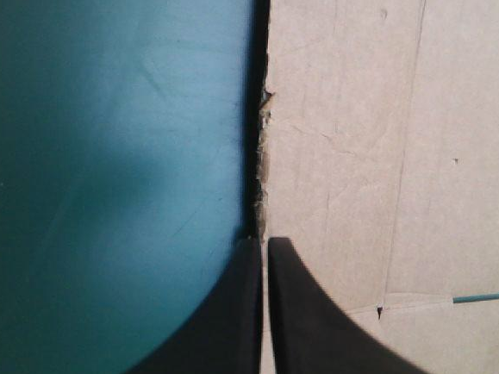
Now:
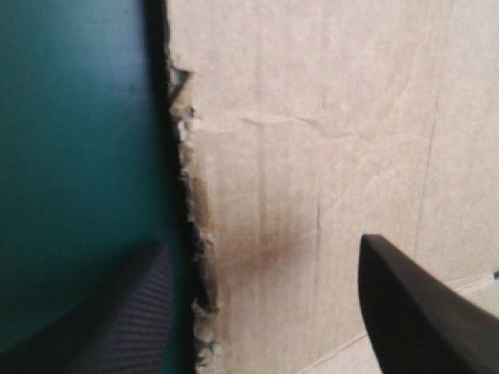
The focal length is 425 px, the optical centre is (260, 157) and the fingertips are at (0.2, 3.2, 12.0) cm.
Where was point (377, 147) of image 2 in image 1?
[366, 167]
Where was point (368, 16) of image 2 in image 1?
[362, 88]
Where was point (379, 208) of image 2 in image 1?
[366, 209]
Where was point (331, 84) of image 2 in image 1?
[340, 120]
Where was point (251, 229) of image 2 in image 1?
[289, 193]
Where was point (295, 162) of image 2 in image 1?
[317, 159]
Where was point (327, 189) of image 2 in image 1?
[334, 183]
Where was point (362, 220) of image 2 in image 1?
[355, 214]
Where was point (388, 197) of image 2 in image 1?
[372, 204]
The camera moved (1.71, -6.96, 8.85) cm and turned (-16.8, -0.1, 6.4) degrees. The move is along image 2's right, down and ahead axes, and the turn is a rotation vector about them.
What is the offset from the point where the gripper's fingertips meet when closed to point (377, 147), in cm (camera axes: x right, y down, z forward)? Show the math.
Match in image 1: (366, 167)
Lens distortion: small
With the camera's turn undone = (366, 167) rotated by (16.8, 0.1, -6.4) degrees = (364, 27)
Parallax in y = 27 - 147 = -120 px
Pixels from centre = 27 - 157 = -130 px
Depth = (focal length × move down - pixels from centre × move ahead) / parallax = (425 × (-6.96) - (-130) × 8.85) / (-120) = (-2958 - (-1150.5)) / (-120) = -1807.5 / (-120) = 15.1 cm
Right of the camera = (x - centre x) × depth / focal length = (377 - 260) × 15.1 / 425 = 4.2 cm
Down from the camera = (y - centre y) × depth / focal length = (147 - 157) × 15.1 / 425 = -0.4 cm
Offset = (right, down, depth) - fingertips = (4.2, -0.4, 15.1) - (0.2, 3.2, 12.0) = (4.0, -3.6, 3.1) cm
Between the fingers? no
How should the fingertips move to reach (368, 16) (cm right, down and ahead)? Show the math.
Match in image 1: (362, 88)
Lens distortion: small
With the camera's turn undone = (362, 88) rotated by (16.8, 0.1, -6.4) degrees = (357, -63)
Parallax in y = -63 - 16 = -79 px
Pixels from centre = -63 - 157 = -220 px
Depth = (focal length × move down - pixels from centre × move ahead) / parallax = (425 × (-6.96) - (-220) × 8.85) / (-79) = (-2958 - (-1947)) / (-79) = -1011 / (-79) = 12.8 cm
Right of the camera = (x - centre x) × depth / focal length = (368 - 260) × 12.8 / 425 = 3.3 cm
Down from the camera = (y - centre y) × depth / focal length = (16 - 157) × 12.8 / 425 = -4.2 cm
Offset = (right, down, depth) - fingertips = (3.3, -4.2, 12.8) - (0.2, 3.2, 12.0) = (3.1, -7.4, 0.8) cm
Between the fingers? no
